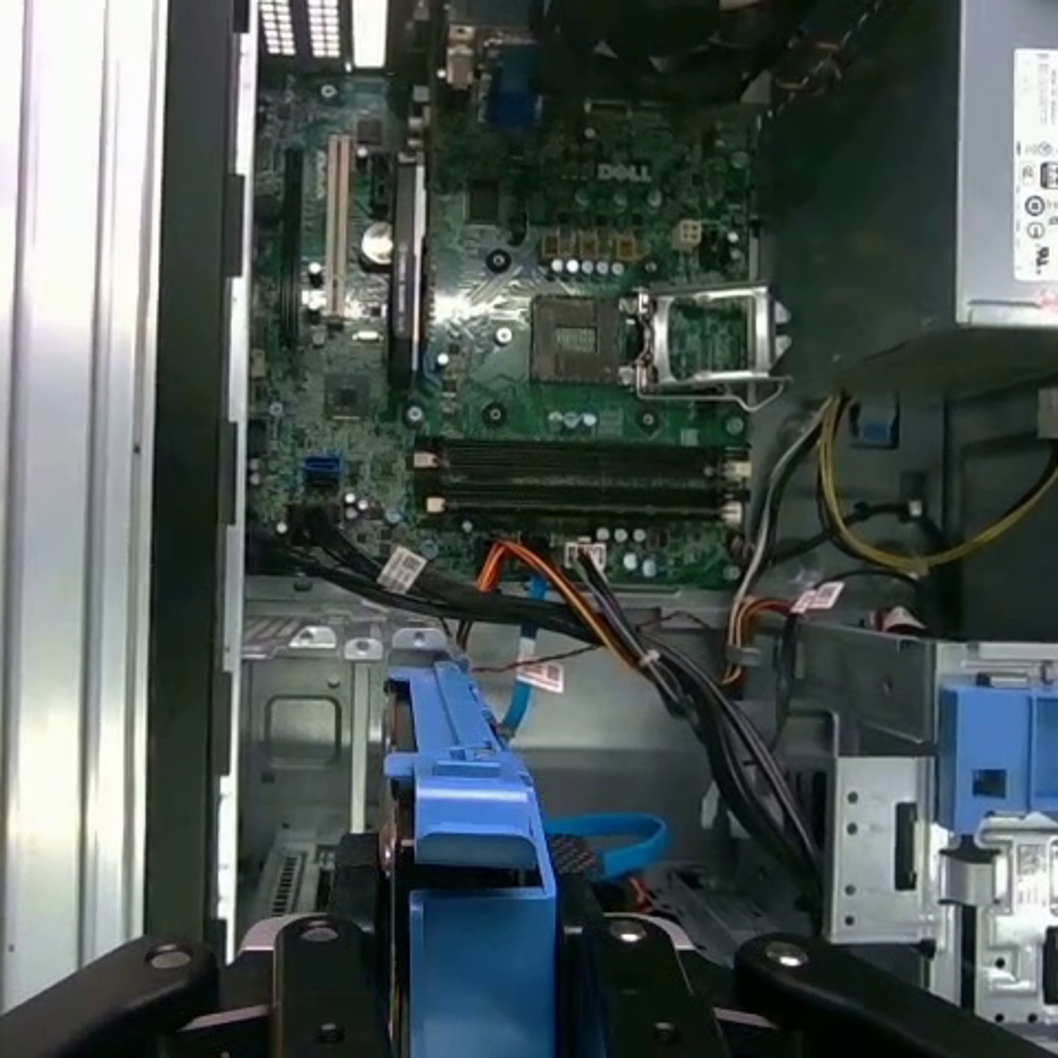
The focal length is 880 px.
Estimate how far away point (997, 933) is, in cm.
28.7
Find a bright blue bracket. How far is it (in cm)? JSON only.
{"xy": [1026, 750], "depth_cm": 27.4}
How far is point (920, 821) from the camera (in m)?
0.28
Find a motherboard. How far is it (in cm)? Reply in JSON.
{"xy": [461, 252], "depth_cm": 42.3}
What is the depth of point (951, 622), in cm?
42.5
